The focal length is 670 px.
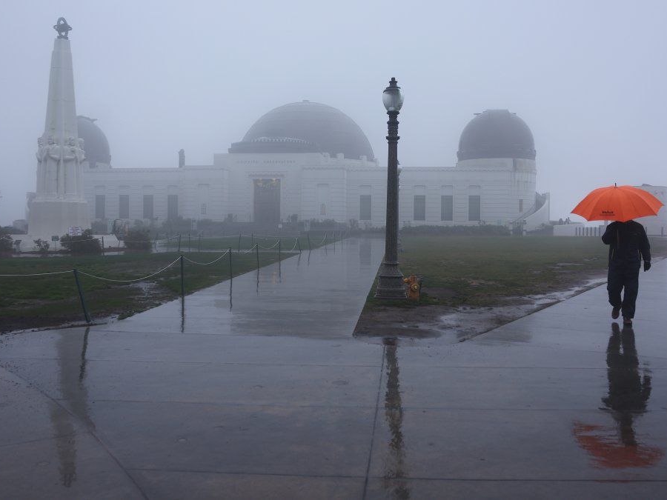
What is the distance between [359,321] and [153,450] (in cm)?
550

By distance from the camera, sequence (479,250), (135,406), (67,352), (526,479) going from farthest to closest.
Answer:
1. (479,250)
2. (67,352)
3. (135,406)
4. (526,479)

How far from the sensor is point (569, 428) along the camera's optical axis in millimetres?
4777

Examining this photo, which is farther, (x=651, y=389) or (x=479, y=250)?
(x=479, y=250)

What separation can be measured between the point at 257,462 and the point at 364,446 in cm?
73

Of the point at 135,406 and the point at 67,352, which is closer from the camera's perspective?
the point at 135,406

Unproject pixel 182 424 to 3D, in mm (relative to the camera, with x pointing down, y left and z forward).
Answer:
(1275, 1104, 4851)

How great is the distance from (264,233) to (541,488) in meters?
60.4

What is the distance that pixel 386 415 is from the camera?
16.6 feet

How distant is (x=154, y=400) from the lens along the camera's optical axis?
5.47m

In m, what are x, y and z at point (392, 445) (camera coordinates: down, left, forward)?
(1.30, -0.39, 4.43)

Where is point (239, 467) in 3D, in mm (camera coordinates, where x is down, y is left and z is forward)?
(1327, 573, 4060)

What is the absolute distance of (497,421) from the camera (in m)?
4.90

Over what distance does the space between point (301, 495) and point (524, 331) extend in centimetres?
567

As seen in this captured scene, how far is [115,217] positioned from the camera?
74.6m

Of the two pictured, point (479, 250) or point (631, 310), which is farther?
point (479, 250)

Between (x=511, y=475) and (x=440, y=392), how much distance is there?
1.78m

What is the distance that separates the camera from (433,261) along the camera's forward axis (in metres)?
24.8

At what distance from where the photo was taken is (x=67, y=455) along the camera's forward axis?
4.22m

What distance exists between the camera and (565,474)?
3.97 meters

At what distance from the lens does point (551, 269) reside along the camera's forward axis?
2094 centimetres

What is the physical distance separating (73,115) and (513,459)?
109ft

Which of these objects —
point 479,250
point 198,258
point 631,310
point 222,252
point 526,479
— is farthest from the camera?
point 479,250
